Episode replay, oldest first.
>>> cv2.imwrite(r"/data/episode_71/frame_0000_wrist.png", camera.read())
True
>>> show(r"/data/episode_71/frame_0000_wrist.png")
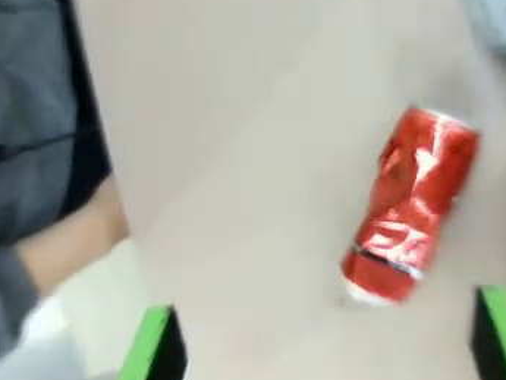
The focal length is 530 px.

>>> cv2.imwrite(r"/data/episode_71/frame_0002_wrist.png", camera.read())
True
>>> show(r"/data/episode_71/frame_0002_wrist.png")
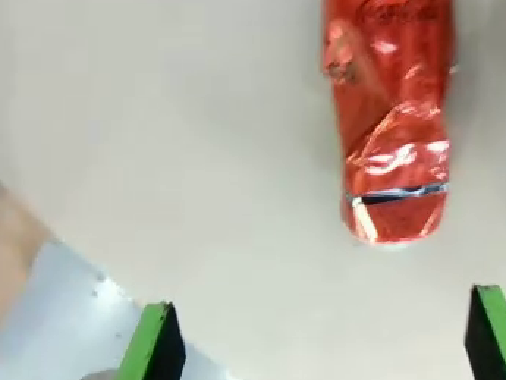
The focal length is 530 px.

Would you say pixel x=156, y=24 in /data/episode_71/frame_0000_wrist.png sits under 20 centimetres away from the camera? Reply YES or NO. NO
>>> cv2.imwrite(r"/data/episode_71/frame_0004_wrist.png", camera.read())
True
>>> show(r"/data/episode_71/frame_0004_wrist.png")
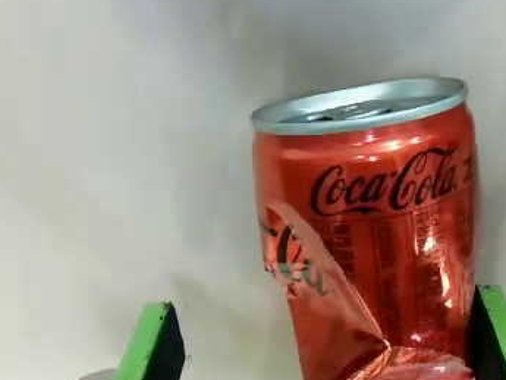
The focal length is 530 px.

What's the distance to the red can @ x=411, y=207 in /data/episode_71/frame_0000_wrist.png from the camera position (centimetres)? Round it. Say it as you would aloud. thirty-one centimetres
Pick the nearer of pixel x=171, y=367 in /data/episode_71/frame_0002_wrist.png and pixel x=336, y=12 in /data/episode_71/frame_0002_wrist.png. pixel x=171, y=367 in /data/episode_71/frame_0002_wrist.png
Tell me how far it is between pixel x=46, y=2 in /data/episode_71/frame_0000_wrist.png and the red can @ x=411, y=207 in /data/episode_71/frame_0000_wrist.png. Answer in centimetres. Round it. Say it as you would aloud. thirty-six centimetres
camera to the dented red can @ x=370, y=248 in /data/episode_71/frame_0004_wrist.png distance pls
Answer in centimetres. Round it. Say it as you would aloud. eleven centimetres
